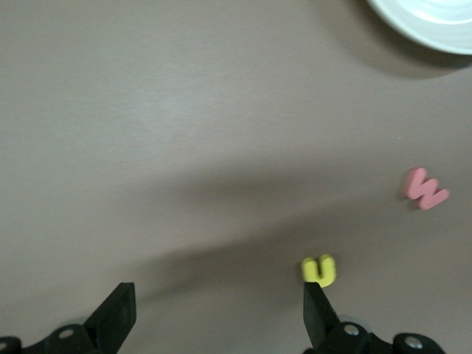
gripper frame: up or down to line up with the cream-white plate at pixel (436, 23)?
up

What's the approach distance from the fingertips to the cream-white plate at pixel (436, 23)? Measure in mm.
57

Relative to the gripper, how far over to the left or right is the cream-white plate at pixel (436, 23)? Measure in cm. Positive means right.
+15.4

